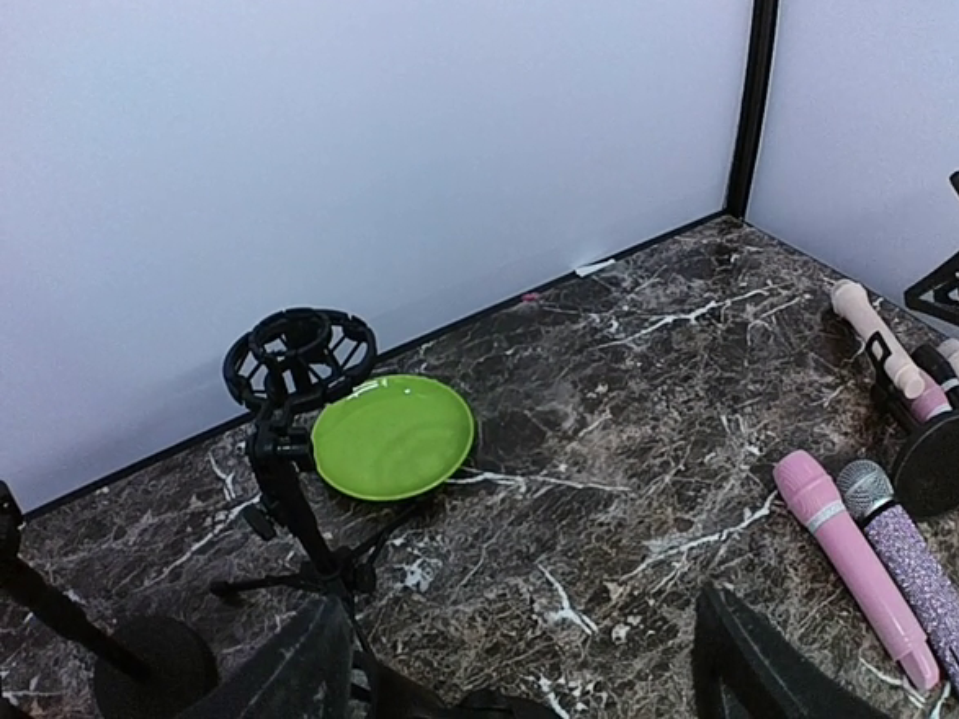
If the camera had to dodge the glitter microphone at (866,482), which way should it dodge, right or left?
left

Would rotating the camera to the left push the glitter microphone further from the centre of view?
yes

